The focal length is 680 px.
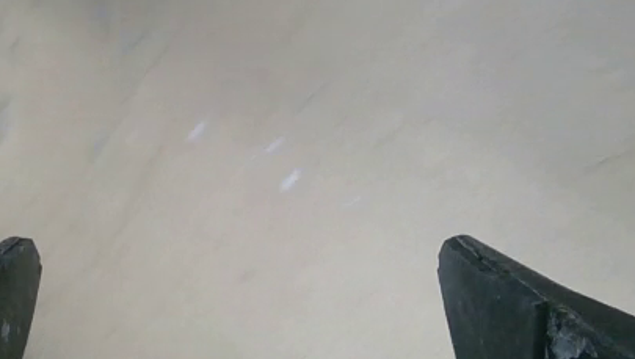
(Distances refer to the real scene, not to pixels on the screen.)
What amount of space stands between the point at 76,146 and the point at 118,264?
0.089 meters

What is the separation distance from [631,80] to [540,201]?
0.060 meters

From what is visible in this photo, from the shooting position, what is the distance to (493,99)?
0.311 meters

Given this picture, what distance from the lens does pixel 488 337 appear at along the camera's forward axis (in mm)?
126

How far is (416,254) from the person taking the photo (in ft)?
1.056

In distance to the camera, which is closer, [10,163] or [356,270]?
[356,270]

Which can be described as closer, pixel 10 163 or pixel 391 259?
pixel 391 259

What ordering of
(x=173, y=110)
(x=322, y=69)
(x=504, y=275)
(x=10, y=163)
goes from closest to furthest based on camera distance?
(x=504, y=275)
(x=322, y=69)
(x=173, y=110)
(x=10, y=163)

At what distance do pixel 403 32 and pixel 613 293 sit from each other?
0.490 ft

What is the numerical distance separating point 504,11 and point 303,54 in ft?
0.340

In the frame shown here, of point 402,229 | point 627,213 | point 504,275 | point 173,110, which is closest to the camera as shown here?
point 504,275

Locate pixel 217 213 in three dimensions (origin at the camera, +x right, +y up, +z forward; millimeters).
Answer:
(-57, -19, 379)

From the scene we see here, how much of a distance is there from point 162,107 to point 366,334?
0.184 meters

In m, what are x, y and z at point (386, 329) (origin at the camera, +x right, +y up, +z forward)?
(0.031, -0.071, 0.325)

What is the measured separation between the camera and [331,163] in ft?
1.139

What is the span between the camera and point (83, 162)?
43.6 cm

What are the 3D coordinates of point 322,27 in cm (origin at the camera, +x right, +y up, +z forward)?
(0.1, 8.0, 35.8)

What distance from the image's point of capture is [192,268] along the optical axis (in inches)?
15.13

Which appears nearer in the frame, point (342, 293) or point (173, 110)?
point (342, 293)

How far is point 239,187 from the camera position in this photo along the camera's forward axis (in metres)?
0.374

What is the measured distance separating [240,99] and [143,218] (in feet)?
0.319

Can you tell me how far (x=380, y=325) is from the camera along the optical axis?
12.85 inches

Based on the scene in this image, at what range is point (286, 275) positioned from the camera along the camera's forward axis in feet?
1.162
